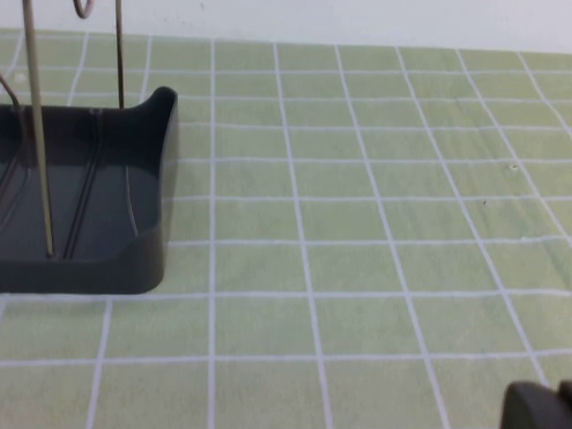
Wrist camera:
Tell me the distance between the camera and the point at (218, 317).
35.6 cm
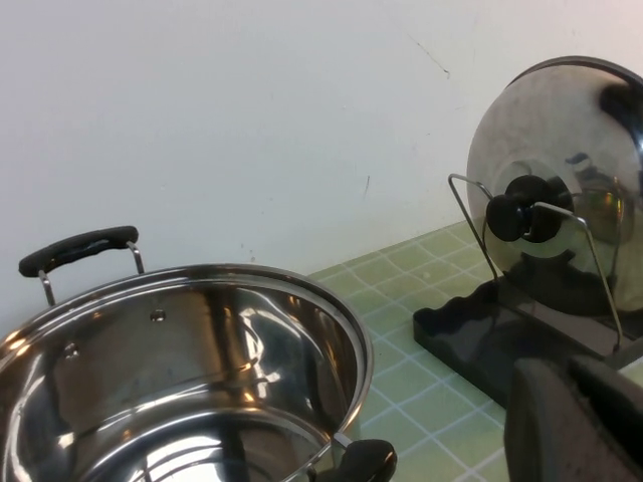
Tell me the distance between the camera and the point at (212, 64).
54.5 cm
